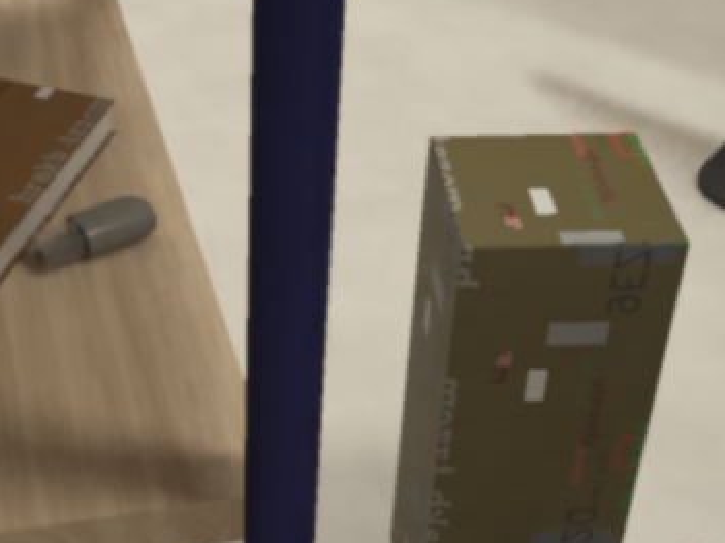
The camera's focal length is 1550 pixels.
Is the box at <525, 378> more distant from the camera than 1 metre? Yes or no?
no
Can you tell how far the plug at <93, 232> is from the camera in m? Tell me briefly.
Estimated at 0.491 metres.
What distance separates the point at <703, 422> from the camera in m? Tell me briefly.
About 0.757 metres.
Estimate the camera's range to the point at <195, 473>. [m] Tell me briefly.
0.425 metres, roughly.
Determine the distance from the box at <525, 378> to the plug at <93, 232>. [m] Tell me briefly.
roughly 0.159 metres
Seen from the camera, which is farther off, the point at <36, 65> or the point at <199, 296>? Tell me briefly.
Farther: the point at <36, 65>
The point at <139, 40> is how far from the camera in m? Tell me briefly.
Maybe 1.023 metres.
